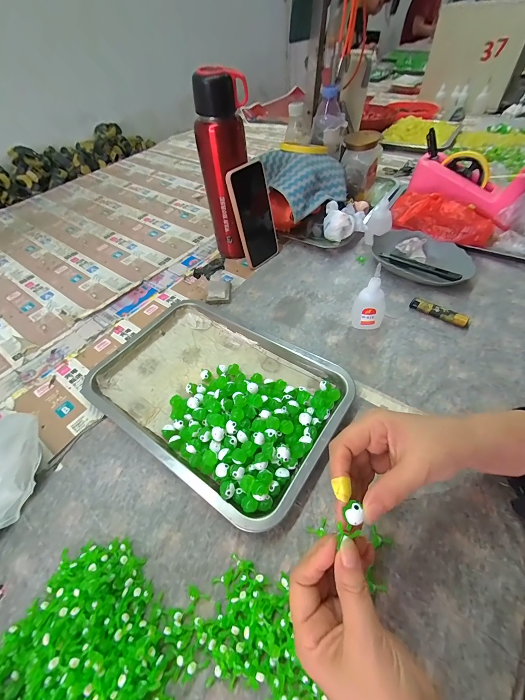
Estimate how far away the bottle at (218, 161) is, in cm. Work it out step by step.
Endpoints: (222, 67), (222, 257)
Real size ≈ 32.4 cm
Size in the image = 257 - 67 = 190 px
Focal length ≈ 290 px
Distance = focal length * real size / size in the image = 290 * 32.4 / 190 = 49.5 cm
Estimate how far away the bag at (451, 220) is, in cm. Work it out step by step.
Endpoints: (393, 205), (494, 232)
Real size ≈ 18.8 cm
Size in the image = sqrt((494 - 393)^2 + (232 - 205)^2) = 105 px
Distance = focal length * real size / size in the image = 290 * 18.8 / 105 = 51.9 cm
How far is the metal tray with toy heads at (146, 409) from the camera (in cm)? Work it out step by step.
Endpoints: (98, 364), (281, 520)
Real size ≈ 30.8 cm
Size in the image = sqrt((281 - 98)^2 + (520 - 364)^2) = 240 px
Distance = focal length * real size / size in the image = 290 * 30.8 / 240 = 37.2 cm
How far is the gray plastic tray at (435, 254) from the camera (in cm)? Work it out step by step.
Endpoints: (372, 242), (473, 276)
Real size ≈ 18.7 cm
Size in the image = sqrt((473 - 372)^2 + (276 - 242)^2) = 107 px
Distance = focal length * real size / size in the image = 290 * 18.7 / 107 = 50.7 cm
